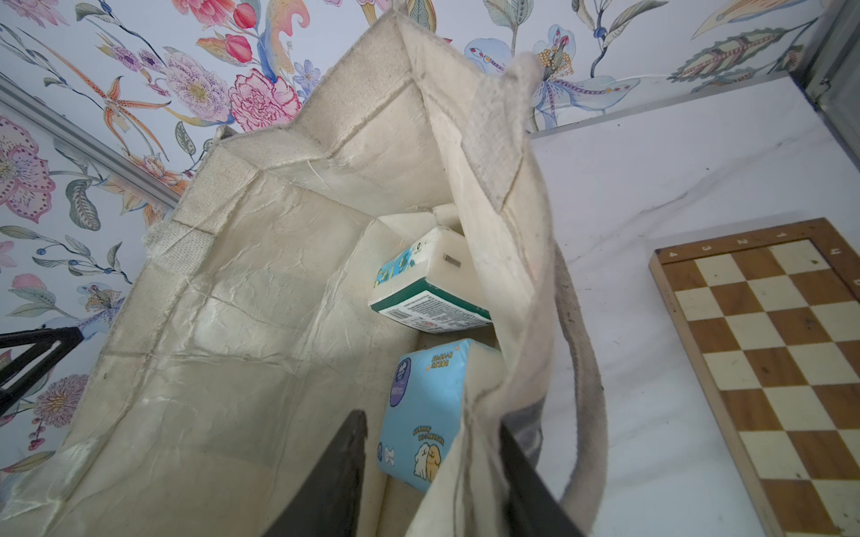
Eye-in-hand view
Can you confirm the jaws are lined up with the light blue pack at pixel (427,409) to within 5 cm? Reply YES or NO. NO
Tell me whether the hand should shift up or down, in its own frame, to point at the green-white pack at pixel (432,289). Down
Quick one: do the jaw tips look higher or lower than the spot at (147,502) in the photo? Higher
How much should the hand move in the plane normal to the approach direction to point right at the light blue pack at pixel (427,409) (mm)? 4 mm to the right; 113 mm down
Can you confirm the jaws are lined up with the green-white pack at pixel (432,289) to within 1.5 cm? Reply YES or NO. NO
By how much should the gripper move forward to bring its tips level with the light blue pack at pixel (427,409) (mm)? Approx. 95 mm
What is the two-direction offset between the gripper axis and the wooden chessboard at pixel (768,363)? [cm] 26.0 cm to the right; 8.0 cm down
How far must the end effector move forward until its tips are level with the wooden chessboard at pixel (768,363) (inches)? Approx. 4.3 in
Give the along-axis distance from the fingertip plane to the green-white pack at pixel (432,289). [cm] Approx. 13.4 cm
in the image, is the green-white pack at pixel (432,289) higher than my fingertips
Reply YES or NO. YES
